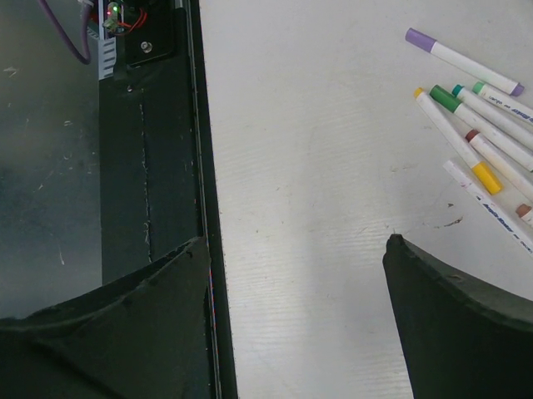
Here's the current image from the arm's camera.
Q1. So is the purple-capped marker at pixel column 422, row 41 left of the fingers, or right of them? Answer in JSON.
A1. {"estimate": "right"}

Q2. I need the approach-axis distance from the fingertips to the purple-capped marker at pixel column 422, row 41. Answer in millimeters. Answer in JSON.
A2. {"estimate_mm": 267}

